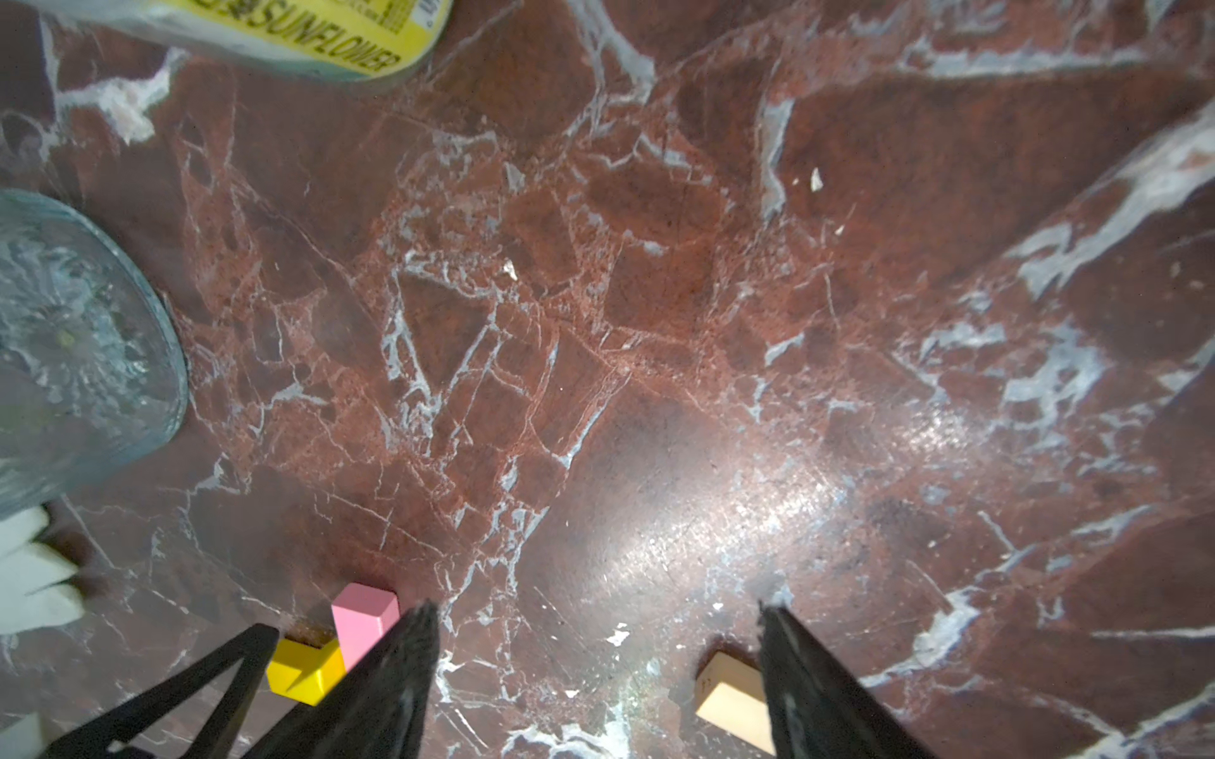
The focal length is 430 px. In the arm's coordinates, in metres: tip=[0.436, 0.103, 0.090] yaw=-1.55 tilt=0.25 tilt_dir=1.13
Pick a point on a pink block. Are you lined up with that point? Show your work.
Pink block: at (364, 607)
Going straight down, the gripper lands at: (647, 438)
Offset right in the picture ≈ -0.145 m
Offset up in the picture ≈ -0.105 m
Picture right, in the arm's axes = (cos(yaw), sin(yaw)) = (cos(-1.55), sin(-1.55)) = (0.021, -1.000)
Picture up, in the arm's axes = (-sin(yaw), cos(yaw)) = (1.000, 0.021)
Move = offset right × picture right + offset up × picture up = -0.145 × (0.021, -1.000) + (-0.105) × (1.000, 0.021) = (-0.108, 0.143) m
Target = tip + move = (0.436, 0.103) + (-0.108, 0.143) = (0.328, 0.246) m
Distance to move = √((-0.108)² + 0.143²) = 0.179 m
Lined up (within 0.02 m)? 0.179 ≥ 0.02, so no
